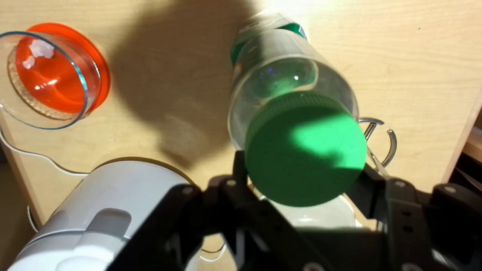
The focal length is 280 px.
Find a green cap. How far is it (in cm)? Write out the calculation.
Pixel: (305, 148)
Edges: (245, 149), (366, 149)
Size in pixels = 366 - 245 = 121 px
True size ≈ 5.6 cm
Distance = focal length * true size / size in pixels = 280 * 5.6 / 121 = 13.0 cm
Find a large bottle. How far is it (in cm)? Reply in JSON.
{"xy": [293, 127], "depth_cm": 12.3}
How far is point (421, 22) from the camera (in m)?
0.434
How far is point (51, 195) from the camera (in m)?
0.605
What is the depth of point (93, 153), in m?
0.554
